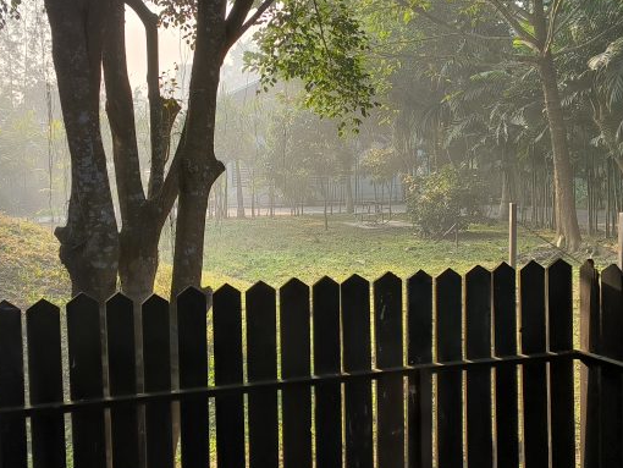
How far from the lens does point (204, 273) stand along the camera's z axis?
61.9ft

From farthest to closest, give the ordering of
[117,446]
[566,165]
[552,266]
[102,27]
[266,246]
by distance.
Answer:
[266,246] > [566,165] > [102,27] > [552,266] > [117,446]

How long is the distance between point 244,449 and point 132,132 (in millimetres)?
3790

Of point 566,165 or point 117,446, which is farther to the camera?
point 566,165

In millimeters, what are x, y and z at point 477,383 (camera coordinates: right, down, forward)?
(821, 747, 3846)

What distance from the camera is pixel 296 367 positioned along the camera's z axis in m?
3.53

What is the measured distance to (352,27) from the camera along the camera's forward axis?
7.43 m

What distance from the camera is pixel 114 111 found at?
21.3ft

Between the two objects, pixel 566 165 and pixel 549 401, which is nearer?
pixel 549 401

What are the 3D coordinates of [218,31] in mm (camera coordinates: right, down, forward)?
(-697, -1497, 5501)

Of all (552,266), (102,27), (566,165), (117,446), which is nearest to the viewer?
(117,446)

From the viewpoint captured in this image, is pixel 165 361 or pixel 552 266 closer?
pixel 165 361

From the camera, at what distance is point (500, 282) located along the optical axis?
3.90 meters

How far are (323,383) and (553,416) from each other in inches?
51.7

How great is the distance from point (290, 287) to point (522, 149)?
99.3 ft

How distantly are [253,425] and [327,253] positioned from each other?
2194 centimetres

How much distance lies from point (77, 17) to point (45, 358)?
3.63 metres

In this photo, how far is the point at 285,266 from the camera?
73.3 ft

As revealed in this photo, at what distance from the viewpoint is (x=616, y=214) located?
1168 inches

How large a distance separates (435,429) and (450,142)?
106ft

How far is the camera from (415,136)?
131ft

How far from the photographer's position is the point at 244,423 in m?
3.50

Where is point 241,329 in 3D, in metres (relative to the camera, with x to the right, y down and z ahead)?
(-0.32, 0.43, 3.35)
